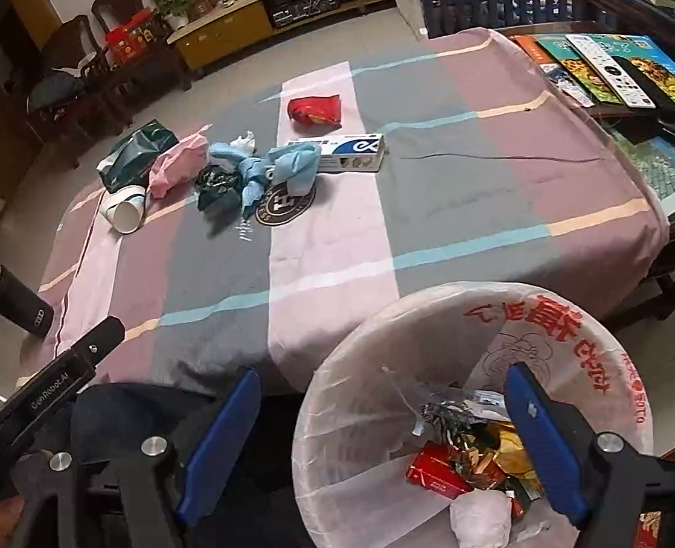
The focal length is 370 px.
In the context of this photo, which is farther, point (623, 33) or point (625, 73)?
point (623, 33)

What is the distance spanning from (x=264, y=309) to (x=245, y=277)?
0.173 ft

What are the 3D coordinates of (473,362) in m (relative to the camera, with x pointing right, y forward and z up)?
(0.136, 0.350, -0.090)

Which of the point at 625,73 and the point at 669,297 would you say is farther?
the point at 669,297

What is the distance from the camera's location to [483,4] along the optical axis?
4.064 feet

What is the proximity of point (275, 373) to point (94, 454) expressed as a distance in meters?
0.203

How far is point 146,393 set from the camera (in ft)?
1.116

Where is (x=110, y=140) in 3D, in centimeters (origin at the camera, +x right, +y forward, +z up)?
(-173.4, 227.7, 97.2)

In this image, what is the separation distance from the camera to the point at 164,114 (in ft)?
6.813

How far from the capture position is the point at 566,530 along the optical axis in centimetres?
22.1

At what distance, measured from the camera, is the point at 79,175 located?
219.1 centimetres

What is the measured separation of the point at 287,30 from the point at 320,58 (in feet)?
2.242

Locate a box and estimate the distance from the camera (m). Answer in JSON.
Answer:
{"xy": [344, 152], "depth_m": 0.431}

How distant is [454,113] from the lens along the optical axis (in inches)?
17.52

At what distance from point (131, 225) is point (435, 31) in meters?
1.527

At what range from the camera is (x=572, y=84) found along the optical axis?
1.269ft

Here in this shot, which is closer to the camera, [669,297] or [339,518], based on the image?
[339,518]

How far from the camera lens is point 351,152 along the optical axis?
42.8 centimetres
